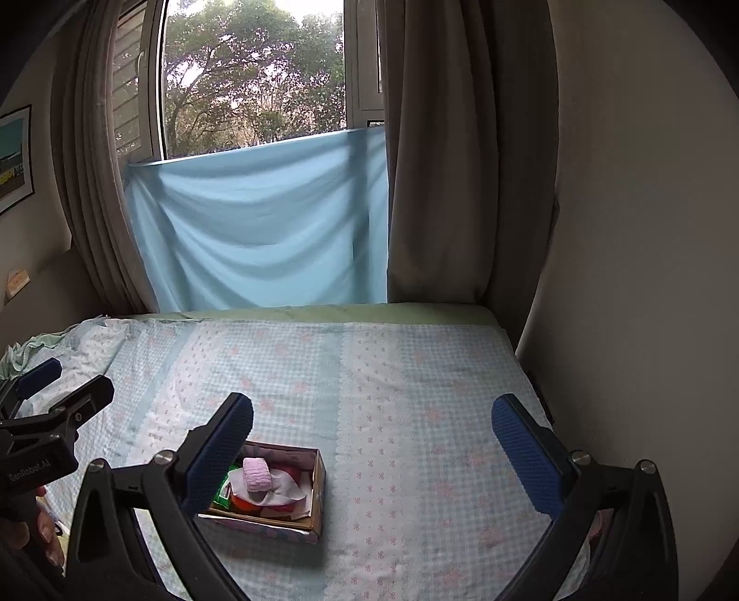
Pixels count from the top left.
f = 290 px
Determine the distance from point x=432, y=134 to point x=297, y=486. Report lengths in millimetres.
Answer:
943 millimeters
What's the as-the-crow-flies distance from point x=535, y=447 to point x=575, y=345 (millimetres)?
Answer:
793 millimeters
Measure how much further back point x=378, y=217 is relative to point x=535, y=447. Report lengths in millimetres.
Answer:
944 millimeters
Depth ordering question: point x=301, y=123 in front of point x=340, y=415 relative to the camera? True or false?
Answer:
false
